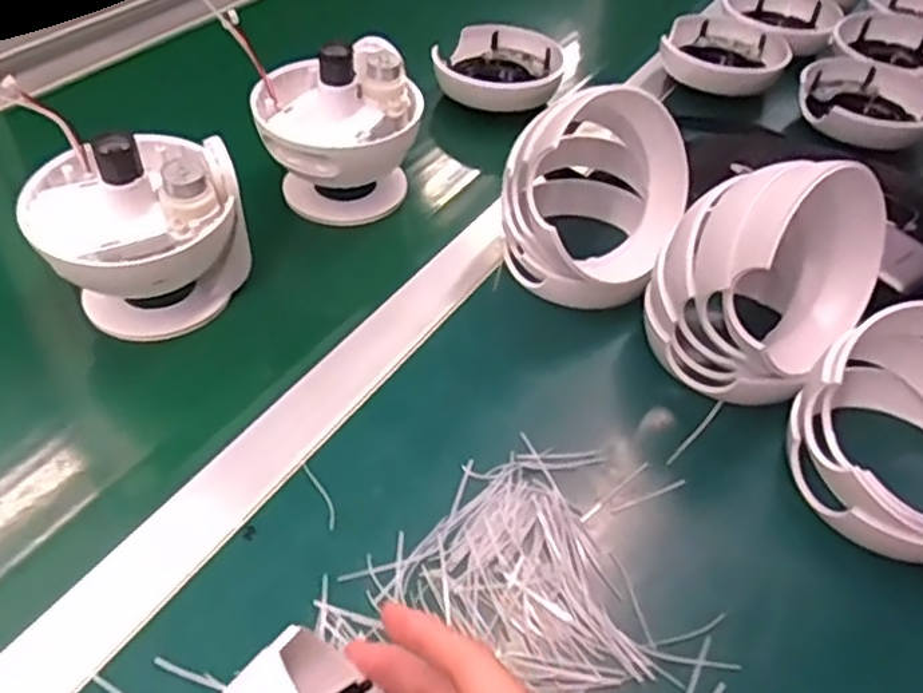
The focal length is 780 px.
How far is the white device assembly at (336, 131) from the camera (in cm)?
56.7
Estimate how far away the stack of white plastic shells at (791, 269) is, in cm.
44.9
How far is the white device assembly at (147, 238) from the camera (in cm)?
47.8
